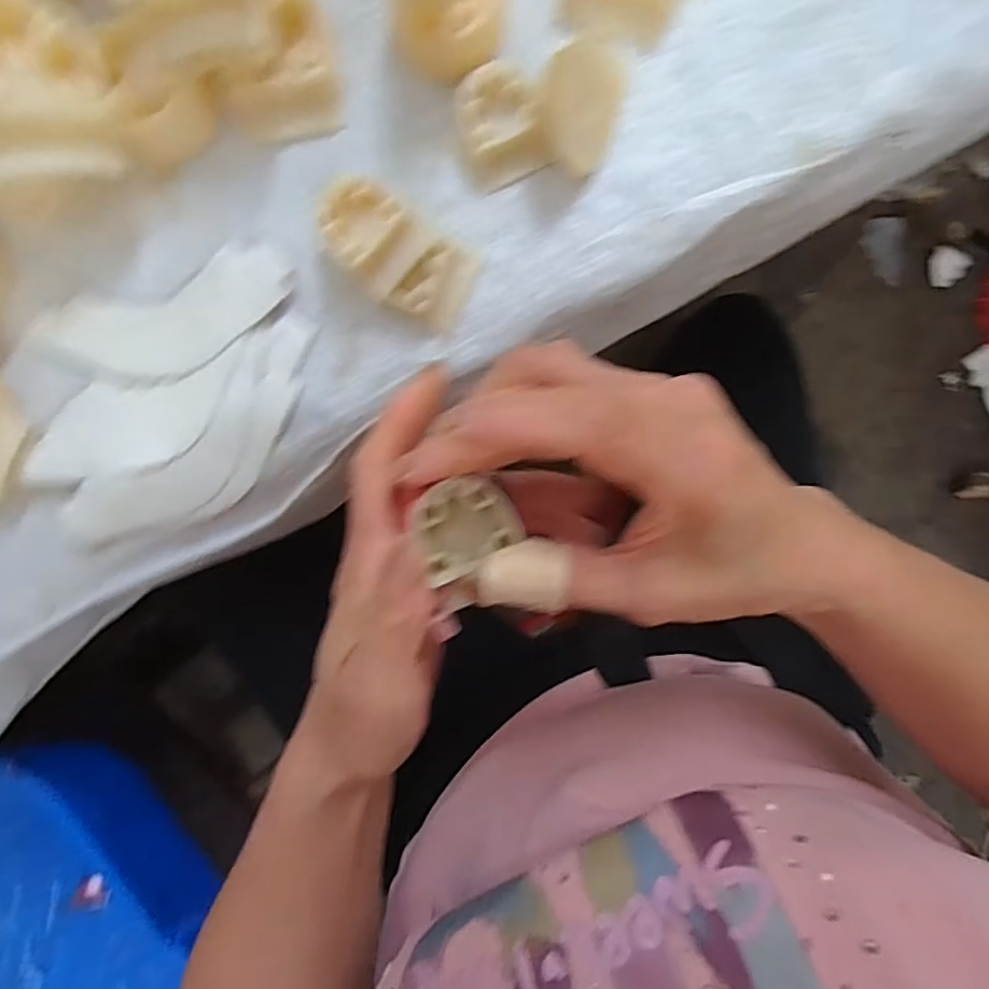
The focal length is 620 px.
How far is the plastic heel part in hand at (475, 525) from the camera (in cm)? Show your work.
Endpoints: (421, 550), (513, 504)
True span ~ 3.2 cm
Apparent span = sqrt((513 - 421)**2 + (550 - 504)**2) = 103 px
Depth = focal length * true span / apparent span = 620 * 3.2 / 103 = 19.3 cm
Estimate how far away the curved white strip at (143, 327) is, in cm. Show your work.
Endpoints: (43, 349), (284, 263)
True span ~ 11.2 cm
Apparent span = sqrt((284 - 43)**2 + (349 - 263)**2) = 256 px
Depth = focal length * true span / apparent span = 620 * 11.2 / 256 = 27.1 cm
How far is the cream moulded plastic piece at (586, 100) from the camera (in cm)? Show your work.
Endpoints: (604, 43), (565, 173)
True span ~ 5.4 cm
Apparent span = sqrt((604 - 565)**2 + (173 - 43)**2) = 136 px
Depth = focal length * true span / apparent span = 620 * 5.4 / 136 = 24.6 cm
